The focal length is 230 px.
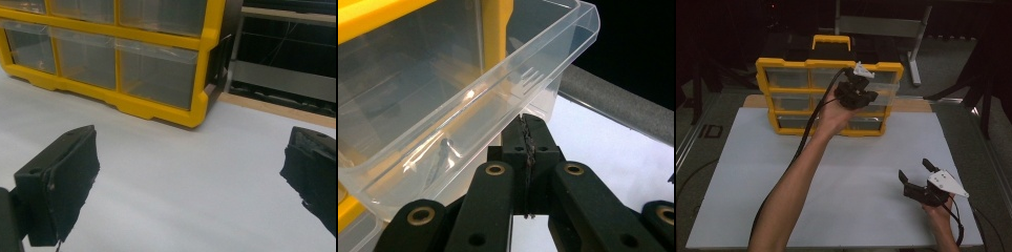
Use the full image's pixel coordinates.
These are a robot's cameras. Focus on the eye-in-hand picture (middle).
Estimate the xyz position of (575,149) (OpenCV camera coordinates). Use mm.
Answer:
(124, 42, 411)

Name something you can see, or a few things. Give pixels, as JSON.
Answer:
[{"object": "clear plastic drawer", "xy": [434, 99]}]

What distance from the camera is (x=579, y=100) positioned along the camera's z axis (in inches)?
51.35

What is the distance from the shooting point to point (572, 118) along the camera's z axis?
45.9 centimetres

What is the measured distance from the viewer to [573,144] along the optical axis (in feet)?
1.372

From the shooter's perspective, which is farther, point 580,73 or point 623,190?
point 580,73

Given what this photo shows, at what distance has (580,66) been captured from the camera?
4.312ft

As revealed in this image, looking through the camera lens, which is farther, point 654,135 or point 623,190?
point 654,135

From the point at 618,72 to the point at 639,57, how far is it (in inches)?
5.61

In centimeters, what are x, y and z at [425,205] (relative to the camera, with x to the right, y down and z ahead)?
(-2.2, 2.1, 6.1)

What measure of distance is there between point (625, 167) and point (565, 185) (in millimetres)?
376

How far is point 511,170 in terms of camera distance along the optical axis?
74 millimetres

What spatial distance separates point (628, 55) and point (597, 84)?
282mm

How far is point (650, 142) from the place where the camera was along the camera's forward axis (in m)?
0.424

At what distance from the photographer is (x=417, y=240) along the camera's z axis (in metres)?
0.050

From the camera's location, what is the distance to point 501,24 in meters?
0.151

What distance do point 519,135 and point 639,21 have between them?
44.42 inches

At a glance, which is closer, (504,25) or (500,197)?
(500,197)
